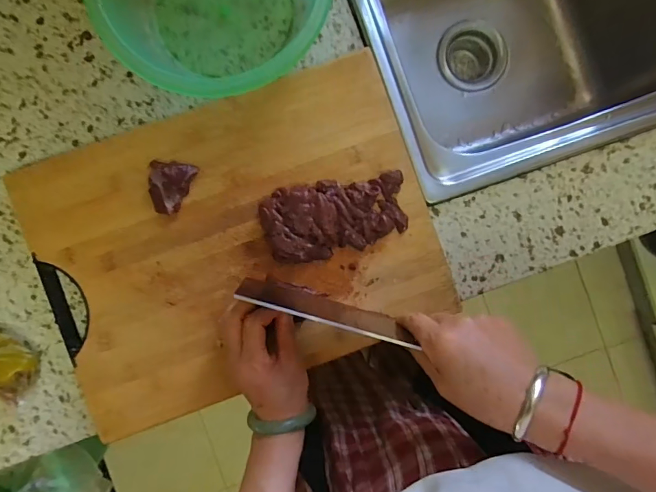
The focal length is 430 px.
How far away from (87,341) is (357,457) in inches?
11.80

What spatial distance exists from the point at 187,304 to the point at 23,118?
0.871 ft

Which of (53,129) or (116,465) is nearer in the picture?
(53,129)

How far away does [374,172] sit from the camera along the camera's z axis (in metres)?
0.446

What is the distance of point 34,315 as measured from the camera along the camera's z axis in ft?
1.496

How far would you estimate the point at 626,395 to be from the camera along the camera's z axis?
1.231m

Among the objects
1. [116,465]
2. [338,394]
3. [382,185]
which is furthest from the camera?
[116,465]

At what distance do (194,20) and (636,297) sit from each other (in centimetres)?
135.2

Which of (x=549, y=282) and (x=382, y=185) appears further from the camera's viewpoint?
(x=549, y=282)

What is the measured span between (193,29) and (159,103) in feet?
0.289

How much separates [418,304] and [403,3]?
1.663 feet

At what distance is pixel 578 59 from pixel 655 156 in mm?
262

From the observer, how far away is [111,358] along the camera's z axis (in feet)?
1.428

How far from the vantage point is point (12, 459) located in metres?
0.458

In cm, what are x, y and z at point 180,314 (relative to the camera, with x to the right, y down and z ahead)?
(-15.3, 7.1, 44.4)

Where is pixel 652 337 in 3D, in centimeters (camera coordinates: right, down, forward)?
(91.1, 25.7, 120.4)

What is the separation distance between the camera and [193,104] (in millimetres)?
459

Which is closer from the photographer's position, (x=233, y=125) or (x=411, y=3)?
(x=233, y=125)

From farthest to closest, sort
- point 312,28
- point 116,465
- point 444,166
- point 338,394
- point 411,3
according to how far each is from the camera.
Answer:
1. point 116,465
2. point 411,3
3. point 338,394
4. point 444,166
5. point 312,28

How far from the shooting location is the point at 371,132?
1.463 ft

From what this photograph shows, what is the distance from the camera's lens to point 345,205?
0.432m

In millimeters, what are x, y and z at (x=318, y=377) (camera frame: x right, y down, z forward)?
(-15, 208, 679)

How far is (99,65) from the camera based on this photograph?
457 millimetres
